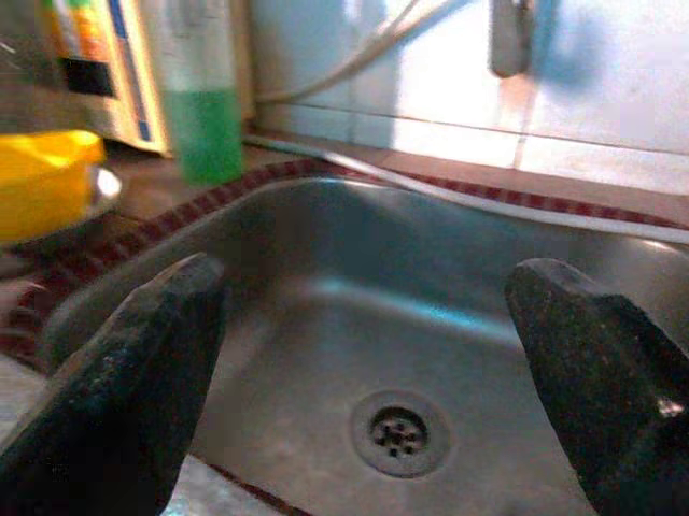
the drain at (401, 438) - width: 7.9 cm
the drain at (401, 438) distance from viewpoint: 36.2 cm
